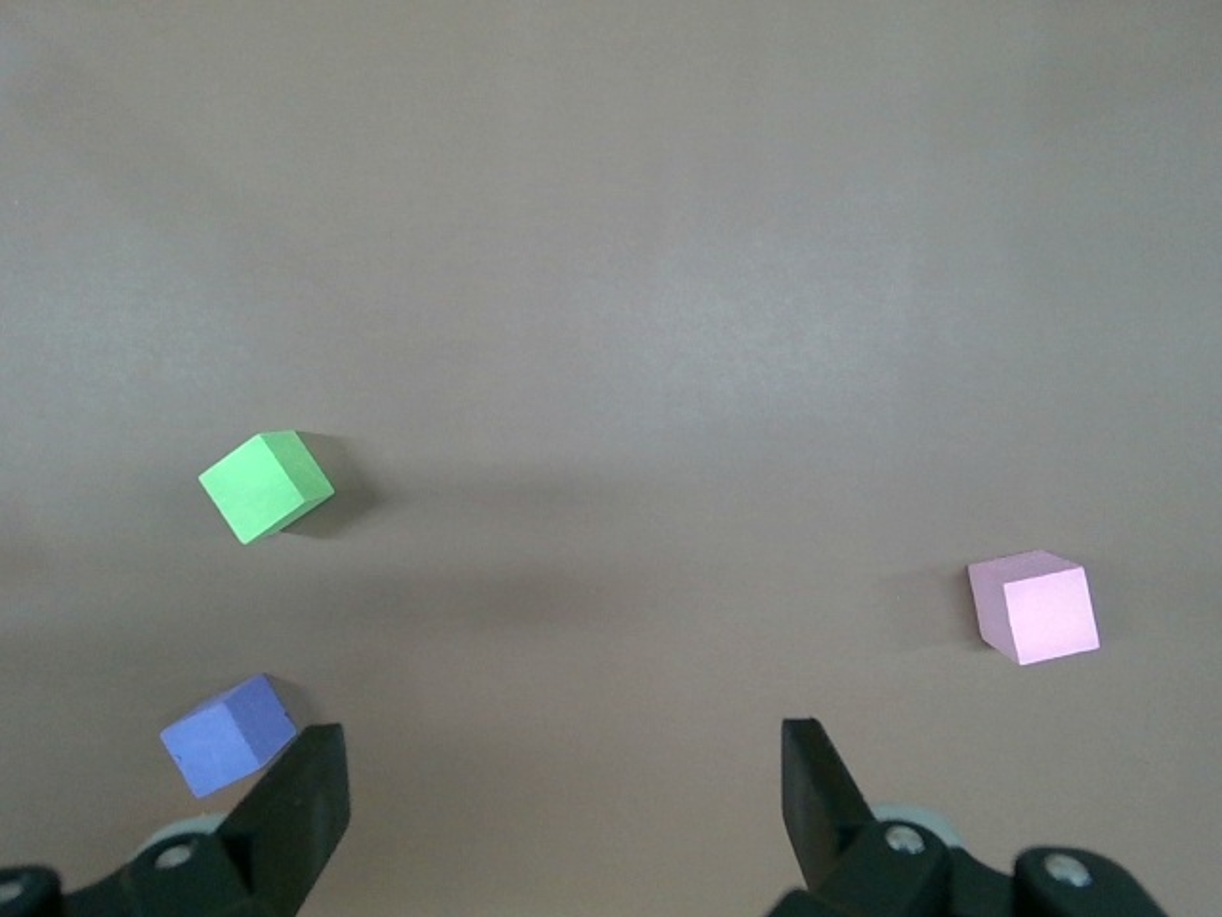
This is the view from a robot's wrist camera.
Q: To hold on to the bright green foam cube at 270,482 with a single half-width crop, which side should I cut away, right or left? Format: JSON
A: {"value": "right"}
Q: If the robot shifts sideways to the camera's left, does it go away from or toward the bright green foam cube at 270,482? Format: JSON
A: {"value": "toward"}
